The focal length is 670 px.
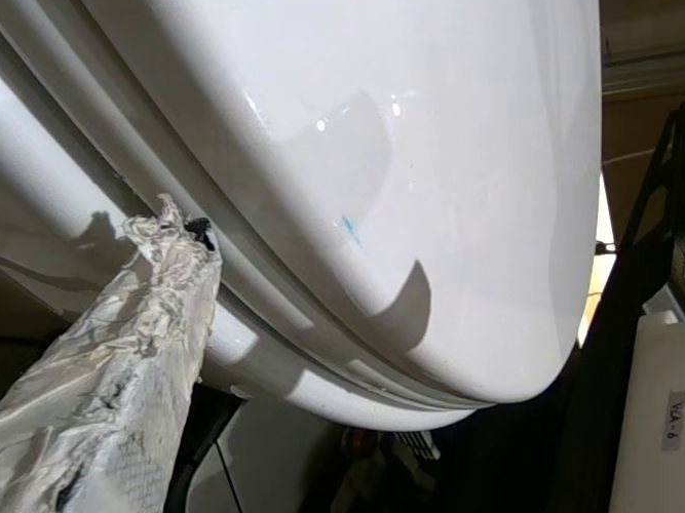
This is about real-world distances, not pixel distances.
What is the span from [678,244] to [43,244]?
42.7 cm

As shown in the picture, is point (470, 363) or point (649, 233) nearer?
point (470, 363)

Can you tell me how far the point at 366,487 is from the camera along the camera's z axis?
0.513 metres

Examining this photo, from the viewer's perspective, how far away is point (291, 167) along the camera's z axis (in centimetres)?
12.5

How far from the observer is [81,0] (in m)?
0.104

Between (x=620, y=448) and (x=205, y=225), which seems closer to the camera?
(x=205, y=225)

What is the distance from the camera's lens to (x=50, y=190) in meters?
0.124

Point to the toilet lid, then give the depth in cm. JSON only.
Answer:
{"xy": [326, 95], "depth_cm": 13.5}

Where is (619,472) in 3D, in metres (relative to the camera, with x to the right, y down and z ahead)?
(0.149, 0.116, 0.343)

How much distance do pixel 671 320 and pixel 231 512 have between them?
292mm

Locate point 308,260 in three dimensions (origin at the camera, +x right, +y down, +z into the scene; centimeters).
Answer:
(-0.7, 0.1, 14.0)

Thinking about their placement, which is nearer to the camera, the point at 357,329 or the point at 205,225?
the point at 205,225

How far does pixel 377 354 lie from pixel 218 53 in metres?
0.090

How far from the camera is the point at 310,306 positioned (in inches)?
6.00

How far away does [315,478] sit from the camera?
18.30 inches

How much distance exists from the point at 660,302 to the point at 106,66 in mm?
394

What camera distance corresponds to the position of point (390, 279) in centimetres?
15.9

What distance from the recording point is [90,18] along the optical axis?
0.351ft
